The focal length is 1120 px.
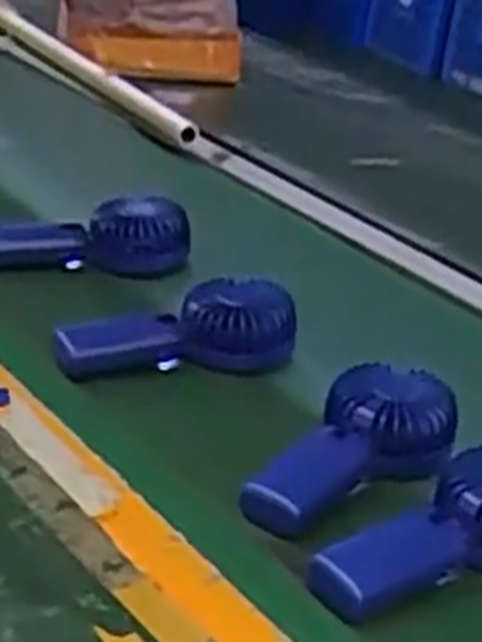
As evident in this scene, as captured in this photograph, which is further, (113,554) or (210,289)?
(210,289)

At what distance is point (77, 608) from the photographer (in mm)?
560

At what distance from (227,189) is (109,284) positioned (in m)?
0.292

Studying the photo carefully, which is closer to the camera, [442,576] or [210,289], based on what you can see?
[442,576]

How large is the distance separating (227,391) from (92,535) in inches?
8.64

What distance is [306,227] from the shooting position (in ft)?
3.458

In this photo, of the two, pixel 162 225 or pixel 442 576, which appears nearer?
pixel 442 576

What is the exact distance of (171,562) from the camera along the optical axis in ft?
2.003

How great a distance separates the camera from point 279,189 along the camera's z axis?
116.5 centimetres

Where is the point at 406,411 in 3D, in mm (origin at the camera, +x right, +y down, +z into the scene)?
(106, 58, 724)

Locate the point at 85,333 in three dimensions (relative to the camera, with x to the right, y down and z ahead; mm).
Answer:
(-110, 9, 796)

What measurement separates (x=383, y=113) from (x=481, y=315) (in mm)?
493

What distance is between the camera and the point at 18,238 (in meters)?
0.937

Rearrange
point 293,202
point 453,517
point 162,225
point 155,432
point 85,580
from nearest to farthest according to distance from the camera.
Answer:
point 85,580 → point 453,517 → point 155,432 → point 162,225 → point 293,202

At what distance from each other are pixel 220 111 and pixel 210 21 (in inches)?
4.16

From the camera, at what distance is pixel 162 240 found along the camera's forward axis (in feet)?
3.098

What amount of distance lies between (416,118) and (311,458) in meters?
0.788

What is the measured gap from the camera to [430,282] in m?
1.010

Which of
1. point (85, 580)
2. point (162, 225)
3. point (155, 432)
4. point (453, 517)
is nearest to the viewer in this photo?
point (85, 580)

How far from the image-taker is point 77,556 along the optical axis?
602 millimetres

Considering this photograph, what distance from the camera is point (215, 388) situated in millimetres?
816

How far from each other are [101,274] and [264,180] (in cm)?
32.3

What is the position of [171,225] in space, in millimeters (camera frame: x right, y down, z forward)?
(-60, -80, 983)
